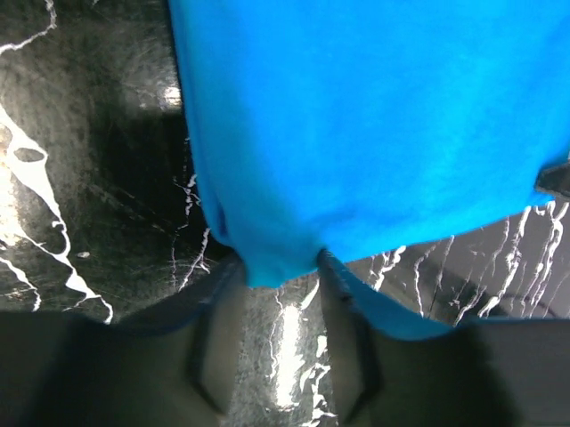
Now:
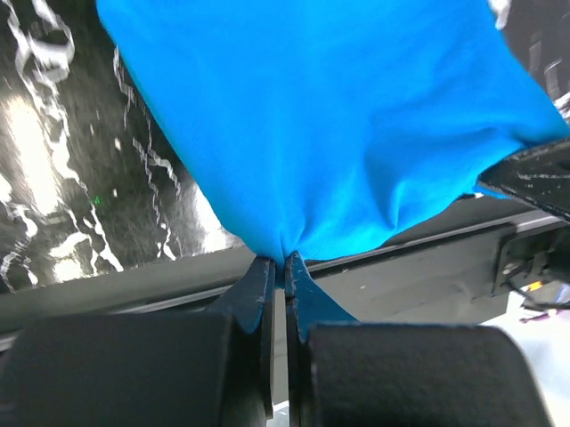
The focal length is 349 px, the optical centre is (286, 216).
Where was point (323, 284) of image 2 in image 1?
on the gripper
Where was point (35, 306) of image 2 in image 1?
out of view
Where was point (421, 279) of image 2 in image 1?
out of view
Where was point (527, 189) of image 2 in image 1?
moved
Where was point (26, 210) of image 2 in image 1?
out of view
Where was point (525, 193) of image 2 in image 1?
moved
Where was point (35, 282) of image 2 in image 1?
out of view
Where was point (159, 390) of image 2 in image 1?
on the gripper
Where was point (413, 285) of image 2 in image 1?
out of view
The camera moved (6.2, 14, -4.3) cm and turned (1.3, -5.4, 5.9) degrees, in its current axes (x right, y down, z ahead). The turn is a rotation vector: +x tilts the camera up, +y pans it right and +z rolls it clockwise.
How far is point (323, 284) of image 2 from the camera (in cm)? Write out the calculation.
Match in image 1: it moves with the camera, so can't triangulate
Depth by eye: about 10.4 cm
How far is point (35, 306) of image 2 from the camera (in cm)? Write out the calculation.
Match in image 1: out of view, so can't triangulate
Depth by eye: about 21.7 cm
